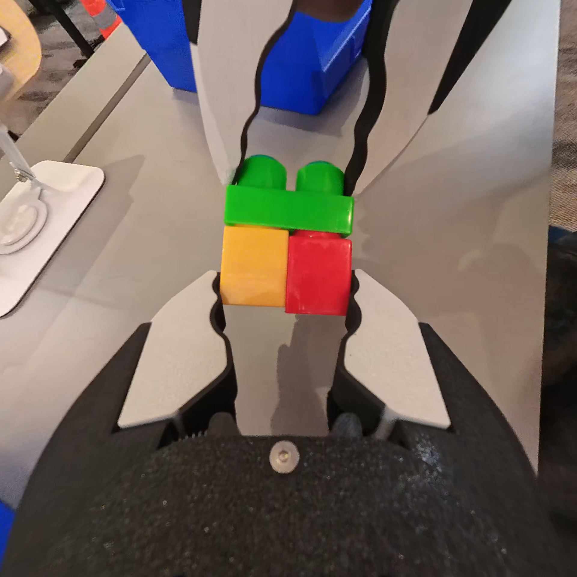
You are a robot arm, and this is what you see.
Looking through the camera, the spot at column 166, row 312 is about ninety-three millimetres away.
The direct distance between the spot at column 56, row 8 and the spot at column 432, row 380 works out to three thousand two hundred fifty millimetres.
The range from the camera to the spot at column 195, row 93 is three hundred sixty-five millimetres.
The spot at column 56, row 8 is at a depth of one thousand eight hundred two millimetres.
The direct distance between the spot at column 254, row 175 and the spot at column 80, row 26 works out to four thousand one hundred thirteen millimetres.
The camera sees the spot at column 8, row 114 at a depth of two thousand one hundred fifty-nine millimetres.
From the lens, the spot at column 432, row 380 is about sixty-eight millimetres away.
